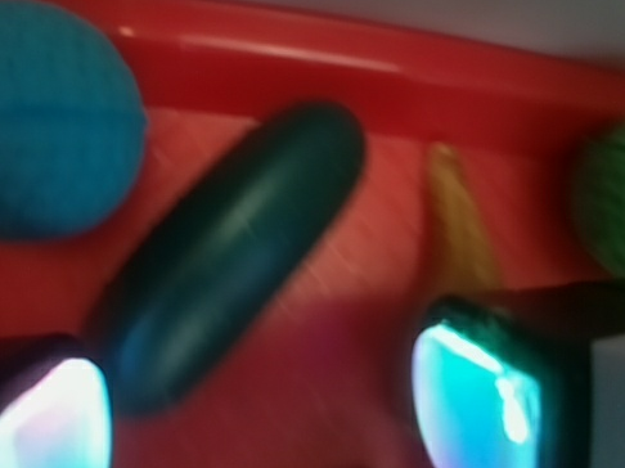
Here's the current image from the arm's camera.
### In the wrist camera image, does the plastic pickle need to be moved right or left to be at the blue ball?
left

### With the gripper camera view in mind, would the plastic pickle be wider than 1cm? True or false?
True.

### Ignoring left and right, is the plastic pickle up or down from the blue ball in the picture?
down

